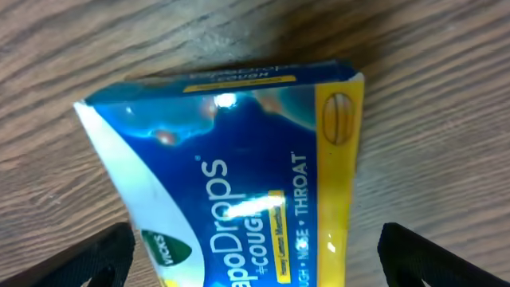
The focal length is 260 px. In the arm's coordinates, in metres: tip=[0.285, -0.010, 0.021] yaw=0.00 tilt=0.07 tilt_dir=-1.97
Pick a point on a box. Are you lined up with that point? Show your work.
Box: at (225, 144)
Where the gripper would land: (252, 237)
Gap right in the image ≈ -0.008 m
Gap up in the image ≈ 0.039 m
Image right, in the arm's axes = (cos(yaw), sin(yaw)) = (cos(0.00), sin(0.00)) = (1.000, 0.000)
Image up, in the arm's axes = (-sin(yaw), cos(yaw)) = (0.000, 1.000)
Move = gap right × image right + gap up × image up = -0.008 × (1.000, 0.000) + 0.039 × (0.000, 1.000) = (-0.008, 0.039) m
Target = tip + move = (0.285, -0.010) + (-0.008, 0.039) = (0.277, 0.029) m
Length of the move = √((-0.008)² + 0.039²) = 0.040 m
Lined up (within 0.02 m)? 0.040 ≥ 0.02, so no
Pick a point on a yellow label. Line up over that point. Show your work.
Yellow label: at (276, 211)
Where the gripper would land: (252, 237)
Gap right in the image ≈ 0.008 m
Gap up in the image ≈ 0.016 m
Image right, in the arm's axes = (cos(yaw), sin(yaw)) = (cos(0.00), sin(0.00)) = (1.000, 0.000)
Image up, in the arm's axes = (-sin(yaw), cos(yaw)) = (0.000, 1.000)
Move = gap right × image right + gap up × image up = 0.008 × (1.000, 0.000) + 0.016 × (0.000, 1.000) = (0.008, 0.016) m
Target = tip + move = (0.285, -0.010) + (0.008, 0.016) = (0.293, 0.006) m
Length of the move = √(0.008² + 0.016²) = 0.018 m
Lined up before the move (within 0.02 m)? 0.018 < 0.02, so yes
